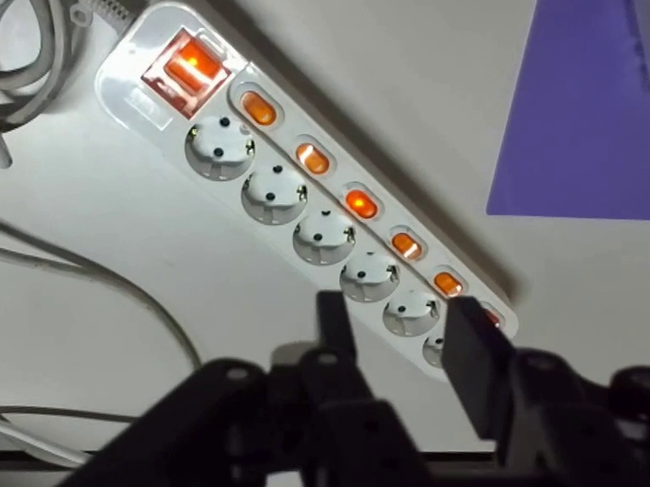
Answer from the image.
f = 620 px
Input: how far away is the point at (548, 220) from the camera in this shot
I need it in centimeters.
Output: About 43.5 centimeters from the camera.
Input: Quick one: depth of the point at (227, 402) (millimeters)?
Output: That's 108 millimeters.
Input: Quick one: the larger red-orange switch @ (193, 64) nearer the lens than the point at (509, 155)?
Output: yes
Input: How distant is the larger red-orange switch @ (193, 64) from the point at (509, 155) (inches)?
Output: They're about 8.2 inches apart.
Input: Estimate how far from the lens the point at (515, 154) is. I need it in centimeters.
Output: Roughly 40.6 centimeters from the viewpoint.
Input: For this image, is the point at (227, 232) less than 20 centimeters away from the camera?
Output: no
